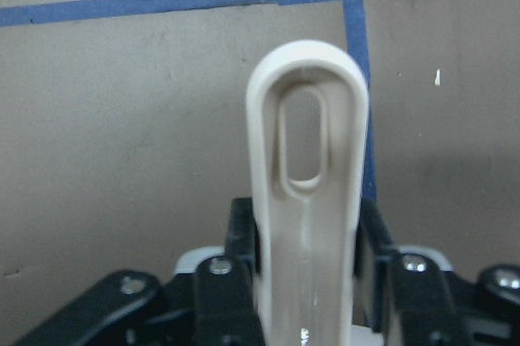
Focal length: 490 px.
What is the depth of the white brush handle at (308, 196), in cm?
14.3
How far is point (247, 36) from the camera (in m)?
0.250
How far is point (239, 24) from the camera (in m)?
0.250
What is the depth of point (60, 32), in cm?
25.8
